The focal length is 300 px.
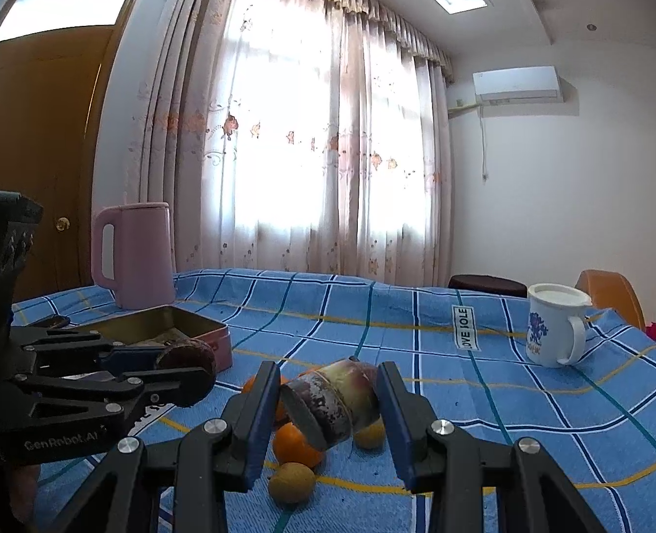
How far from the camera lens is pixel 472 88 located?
7.234 feet

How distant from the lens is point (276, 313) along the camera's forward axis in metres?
0.507

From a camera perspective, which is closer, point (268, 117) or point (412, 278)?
point (268, 117)

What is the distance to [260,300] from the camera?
1.798 feet

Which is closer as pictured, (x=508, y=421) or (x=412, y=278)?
(x=508, y=421)

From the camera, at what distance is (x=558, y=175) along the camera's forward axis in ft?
5.857

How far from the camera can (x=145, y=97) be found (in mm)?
902

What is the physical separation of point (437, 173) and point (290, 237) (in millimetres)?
1493

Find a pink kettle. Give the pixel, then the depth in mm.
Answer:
[134,256], 509 mm

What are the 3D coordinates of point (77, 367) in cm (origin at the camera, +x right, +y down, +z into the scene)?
(-15.0, 5.6, 12.5)

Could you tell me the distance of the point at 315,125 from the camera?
149.7 centimetres

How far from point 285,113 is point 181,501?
1.581 m

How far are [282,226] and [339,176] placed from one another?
0.423 meters

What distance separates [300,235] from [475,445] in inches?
59.77

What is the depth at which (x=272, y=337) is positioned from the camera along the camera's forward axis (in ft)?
1.349

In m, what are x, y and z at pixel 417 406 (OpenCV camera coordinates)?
(0.029, 0.044, 0.085)

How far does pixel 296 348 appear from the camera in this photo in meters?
0.378
